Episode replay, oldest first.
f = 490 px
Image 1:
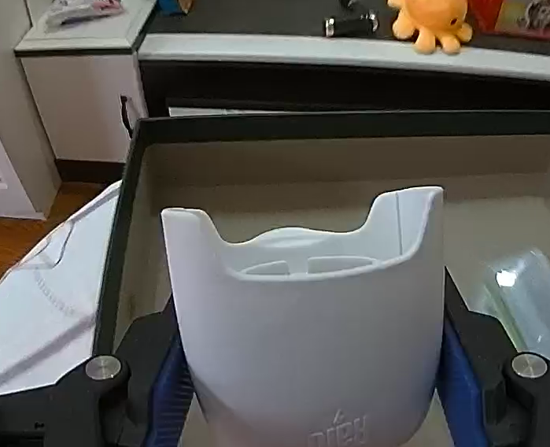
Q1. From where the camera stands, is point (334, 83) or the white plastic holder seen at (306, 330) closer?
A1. The white plastic holder seen at (306, 330).

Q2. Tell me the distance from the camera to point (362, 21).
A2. 96.3 centimetres.

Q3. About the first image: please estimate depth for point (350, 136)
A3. 27.2 centimetres.

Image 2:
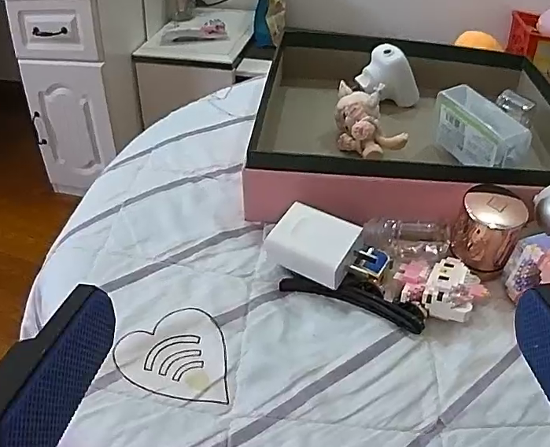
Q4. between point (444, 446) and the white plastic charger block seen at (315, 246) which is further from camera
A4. The white plastic charger block seen at (315, 246).

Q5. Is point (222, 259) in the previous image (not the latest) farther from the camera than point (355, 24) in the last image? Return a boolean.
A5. False

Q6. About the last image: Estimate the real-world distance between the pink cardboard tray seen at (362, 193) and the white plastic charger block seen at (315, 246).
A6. 6.1 centimetres.

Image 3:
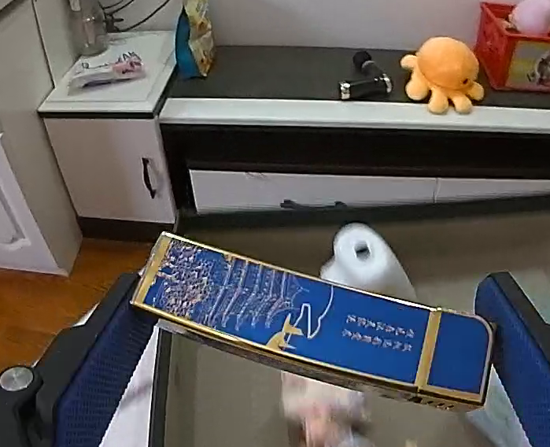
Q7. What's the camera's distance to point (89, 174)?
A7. 113.9 centimetres.

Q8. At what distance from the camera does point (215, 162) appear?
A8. 110.5 centimetres.

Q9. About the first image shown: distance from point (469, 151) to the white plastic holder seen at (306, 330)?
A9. 24.2 centimetres.

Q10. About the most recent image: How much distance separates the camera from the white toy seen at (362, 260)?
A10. 27.0 centimetres.

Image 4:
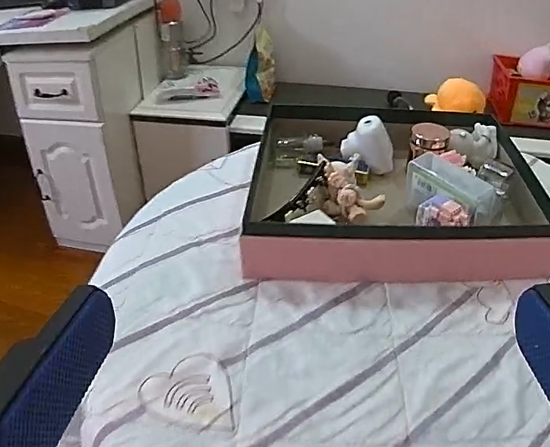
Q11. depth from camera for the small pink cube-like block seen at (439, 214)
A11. 39.8 centimetres.

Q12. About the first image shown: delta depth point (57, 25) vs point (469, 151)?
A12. 67.8 centimetres.

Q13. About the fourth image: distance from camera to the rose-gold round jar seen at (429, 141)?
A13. 49.2 centimetres.

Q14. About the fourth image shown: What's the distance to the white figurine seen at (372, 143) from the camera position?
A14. 51.6 centimetres.

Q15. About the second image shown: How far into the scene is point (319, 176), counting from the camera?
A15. 31.9 centimetres.

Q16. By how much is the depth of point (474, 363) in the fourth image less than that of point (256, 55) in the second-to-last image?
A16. 87.7 centimetres.

